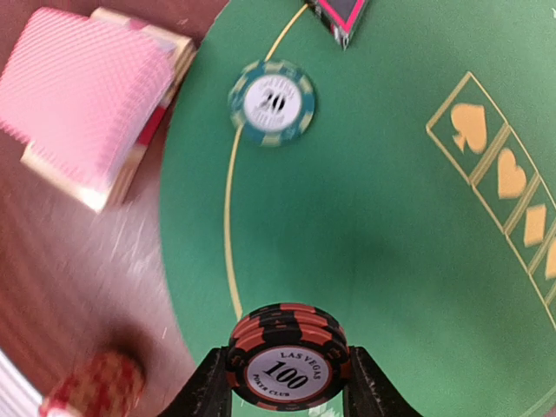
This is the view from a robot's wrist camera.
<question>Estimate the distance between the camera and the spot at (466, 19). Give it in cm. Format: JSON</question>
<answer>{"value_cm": 14.1}</answer>
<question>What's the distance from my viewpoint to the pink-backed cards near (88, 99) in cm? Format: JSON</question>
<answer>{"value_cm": 10.2}</answer>
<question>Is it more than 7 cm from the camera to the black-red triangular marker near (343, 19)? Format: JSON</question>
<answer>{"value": true}</answer>
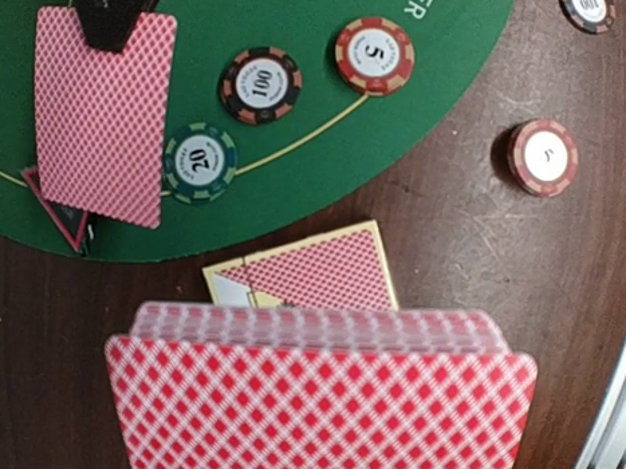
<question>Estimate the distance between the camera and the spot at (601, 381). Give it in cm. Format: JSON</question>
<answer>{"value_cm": 24.4}</answer>
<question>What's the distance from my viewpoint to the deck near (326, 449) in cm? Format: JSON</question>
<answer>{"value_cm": 6.0}</answer>
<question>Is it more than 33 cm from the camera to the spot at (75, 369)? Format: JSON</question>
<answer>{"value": false}</answer>
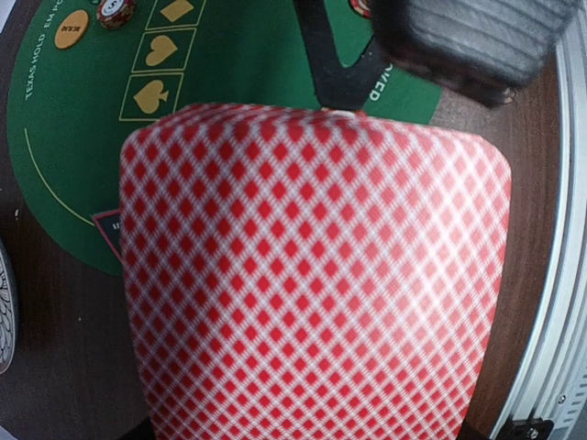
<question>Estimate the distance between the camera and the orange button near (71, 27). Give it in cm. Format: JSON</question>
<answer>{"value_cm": 22.0}</answer>
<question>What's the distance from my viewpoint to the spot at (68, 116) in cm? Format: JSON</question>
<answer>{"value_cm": 22.6}</answer>
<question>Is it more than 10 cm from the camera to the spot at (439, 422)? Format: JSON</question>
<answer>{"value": false}</answer>
